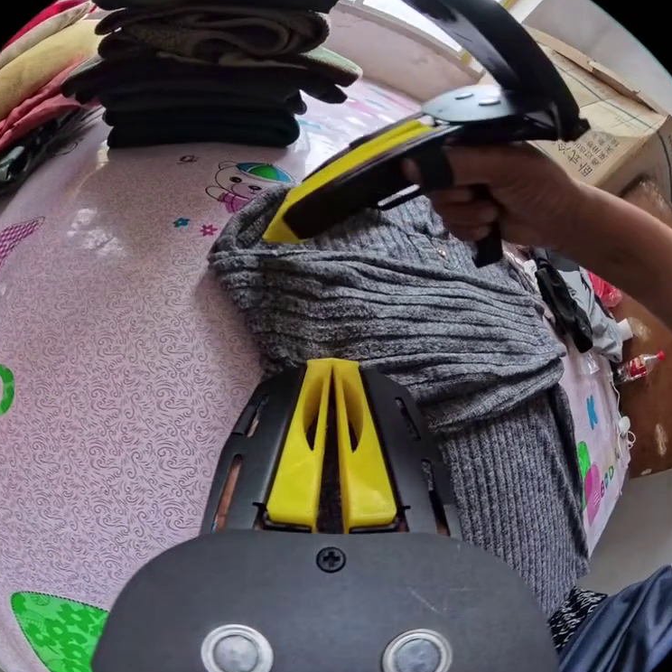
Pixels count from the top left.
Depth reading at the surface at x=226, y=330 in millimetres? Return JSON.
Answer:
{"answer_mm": 194}
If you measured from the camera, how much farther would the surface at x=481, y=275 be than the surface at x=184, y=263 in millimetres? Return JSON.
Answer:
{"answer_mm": 175}
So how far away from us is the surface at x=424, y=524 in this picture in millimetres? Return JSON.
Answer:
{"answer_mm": 54}
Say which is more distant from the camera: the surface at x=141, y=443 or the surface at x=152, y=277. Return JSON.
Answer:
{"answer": "surface at x=152, y=277"}
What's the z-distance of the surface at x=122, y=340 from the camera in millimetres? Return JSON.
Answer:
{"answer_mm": 156}
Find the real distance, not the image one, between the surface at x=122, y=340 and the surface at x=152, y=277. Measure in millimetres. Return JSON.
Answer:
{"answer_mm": 63}
